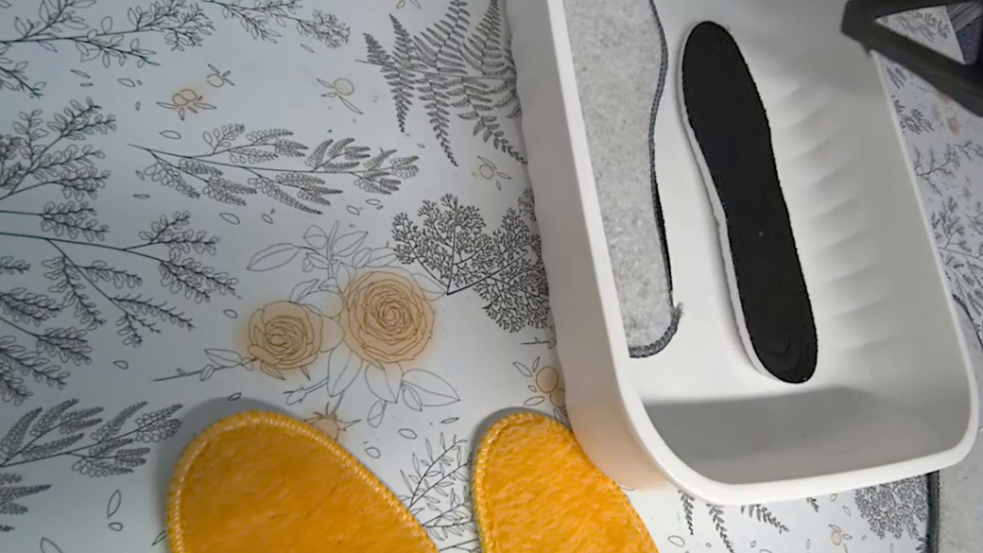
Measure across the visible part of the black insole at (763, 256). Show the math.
Physical size ≈ 23.1 cm
Opposite edges: (701, 23), (797, 382)
Size in the image = √((797 − 701)² + (382 − 23)²) = 372 px
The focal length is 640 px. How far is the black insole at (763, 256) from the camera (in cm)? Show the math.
Depth = focal length × physical size / size in the image = 640 × 23.1 / 372 = 39.7 cm
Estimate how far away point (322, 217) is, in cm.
26.8
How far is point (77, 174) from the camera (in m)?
0.226
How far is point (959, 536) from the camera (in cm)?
41.4
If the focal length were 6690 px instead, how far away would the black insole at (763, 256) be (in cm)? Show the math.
Depth = focal length × physical size / size in the image = 6690 × 23.1 / 372 = 415.4 cm
